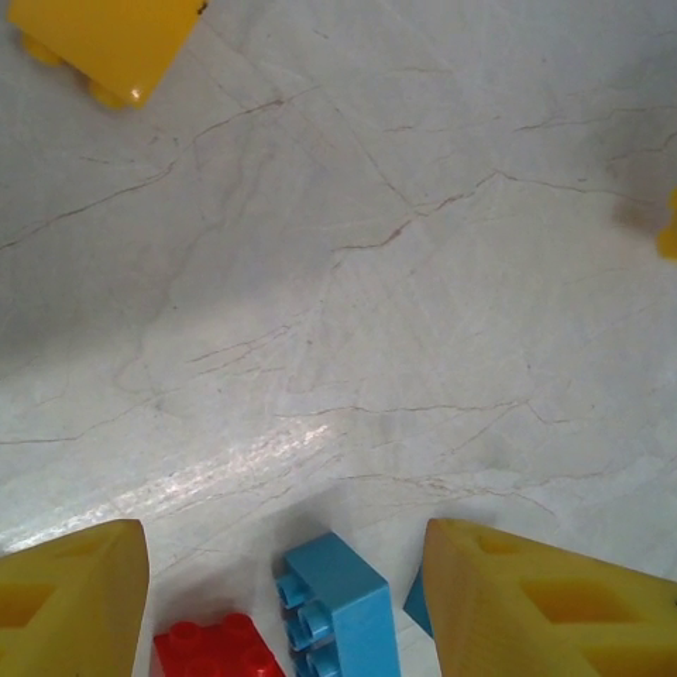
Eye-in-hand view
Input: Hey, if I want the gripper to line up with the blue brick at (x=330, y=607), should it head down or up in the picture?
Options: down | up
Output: down
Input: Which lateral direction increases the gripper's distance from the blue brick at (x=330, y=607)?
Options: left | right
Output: left
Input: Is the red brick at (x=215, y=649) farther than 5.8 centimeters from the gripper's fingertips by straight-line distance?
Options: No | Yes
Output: Yes
